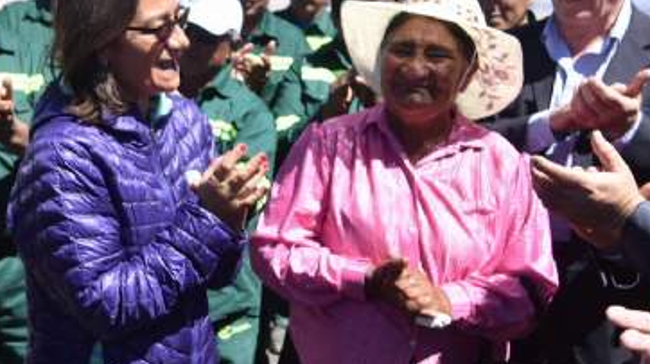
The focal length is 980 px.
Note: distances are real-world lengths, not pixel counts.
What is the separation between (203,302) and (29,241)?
0.50 meters

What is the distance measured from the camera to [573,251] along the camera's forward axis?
10.8 feet

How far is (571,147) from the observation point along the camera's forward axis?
3.31 metres

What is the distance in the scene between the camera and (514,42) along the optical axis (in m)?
3.06

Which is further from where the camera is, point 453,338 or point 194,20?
point 194,20

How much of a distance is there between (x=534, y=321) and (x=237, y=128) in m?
1.72

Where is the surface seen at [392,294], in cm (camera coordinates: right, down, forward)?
(17, 28, 249)

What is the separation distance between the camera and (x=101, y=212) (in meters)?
2.27

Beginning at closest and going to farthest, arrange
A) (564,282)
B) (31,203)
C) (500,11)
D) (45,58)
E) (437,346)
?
(31,203)
(437,346)
(564,282)
(45,58)
(500,11)

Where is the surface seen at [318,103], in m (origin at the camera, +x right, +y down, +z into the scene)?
(-0.04, -0.43, 5.39)

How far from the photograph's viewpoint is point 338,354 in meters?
2.68

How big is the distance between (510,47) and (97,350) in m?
1.57

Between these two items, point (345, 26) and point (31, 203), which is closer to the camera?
point (31, 203)

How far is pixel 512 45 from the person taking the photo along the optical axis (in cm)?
306

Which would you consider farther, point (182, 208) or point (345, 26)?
point (345, 26)

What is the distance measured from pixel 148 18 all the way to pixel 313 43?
420 cm

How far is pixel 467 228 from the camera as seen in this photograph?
2.72 meters

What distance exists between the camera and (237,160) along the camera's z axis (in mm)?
2331

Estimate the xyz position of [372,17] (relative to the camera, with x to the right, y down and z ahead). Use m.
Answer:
(0.14, -0.50, 2.96)

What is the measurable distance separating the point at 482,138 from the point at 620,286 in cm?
62

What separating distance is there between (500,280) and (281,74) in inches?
111

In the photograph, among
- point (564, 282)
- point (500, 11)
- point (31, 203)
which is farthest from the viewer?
point (500, 11)

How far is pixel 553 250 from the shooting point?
3.33 meters
